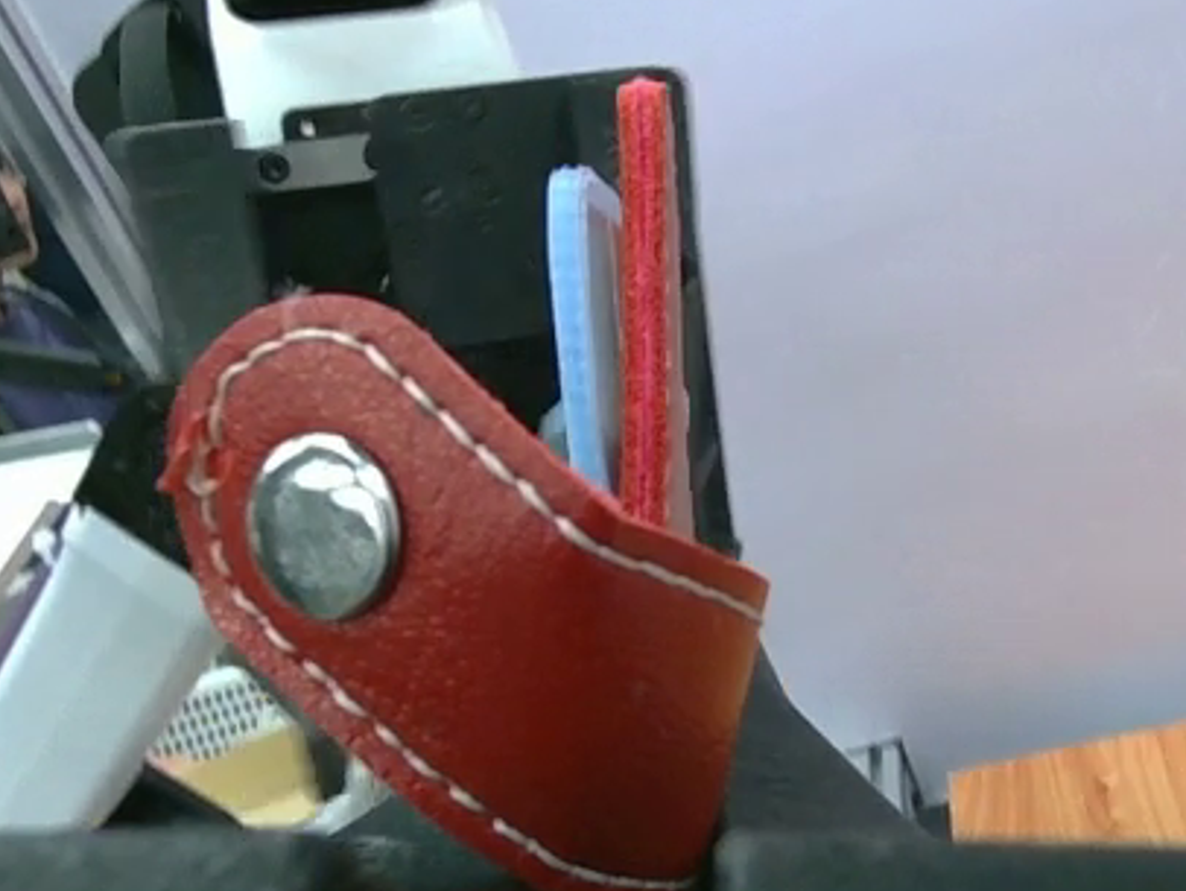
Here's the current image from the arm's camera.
The leather at pixel 533,679 is roughly 21 millimeters across.
The longest visible dimension of the leather at pixel 533,679 is 40 millimeters.
Measured from the camera, the leather at pixel 533,679 is 71 millimeters away.
